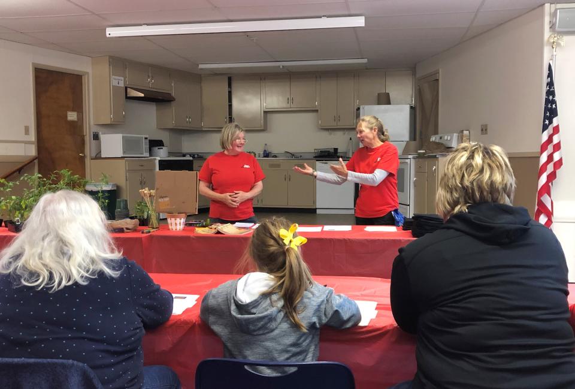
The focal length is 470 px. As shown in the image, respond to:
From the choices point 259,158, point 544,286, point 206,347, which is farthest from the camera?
point 259,158

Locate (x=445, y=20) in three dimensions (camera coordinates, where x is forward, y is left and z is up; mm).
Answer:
(5180, -1731, 1905)

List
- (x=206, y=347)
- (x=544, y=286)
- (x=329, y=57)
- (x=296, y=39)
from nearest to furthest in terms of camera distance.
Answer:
(x=544, y=286)
(x=206, y=347)
(x=296, y=39)
(x=329, y=57)

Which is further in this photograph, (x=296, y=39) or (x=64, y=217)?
(x=296, y=39)

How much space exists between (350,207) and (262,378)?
7.00 m

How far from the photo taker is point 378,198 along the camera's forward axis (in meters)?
3.28

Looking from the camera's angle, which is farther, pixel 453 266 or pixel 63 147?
pixel 63 147

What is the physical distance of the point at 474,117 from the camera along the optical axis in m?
6.01

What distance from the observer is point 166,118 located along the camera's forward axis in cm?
830

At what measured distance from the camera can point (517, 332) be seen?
1151 mm

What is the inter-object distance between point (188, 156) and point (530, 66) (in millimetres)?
5694

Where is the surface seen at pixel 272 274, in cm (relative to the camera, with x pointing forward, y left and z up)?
(144, 5, -24)

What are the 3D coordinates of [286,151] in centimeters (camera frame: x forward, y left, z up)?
(901, 3, 81)

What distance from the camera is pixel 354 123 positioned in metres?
8.34

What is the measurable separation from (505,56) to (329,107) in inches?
142

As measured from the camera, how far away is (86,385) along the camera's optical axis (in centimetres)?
112

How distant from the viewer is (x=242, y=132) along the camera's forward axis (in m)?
3.43

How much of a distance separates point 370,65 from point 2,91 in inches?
212

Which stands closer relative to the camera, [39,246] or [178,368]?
[39,246]

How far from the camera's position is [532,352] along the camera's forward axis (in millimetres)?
1146

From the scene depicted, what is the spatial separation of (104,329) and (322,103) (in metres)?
7.58

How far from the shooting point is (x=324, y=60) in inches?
287

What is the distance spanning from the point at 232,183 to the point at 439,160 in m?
3.24
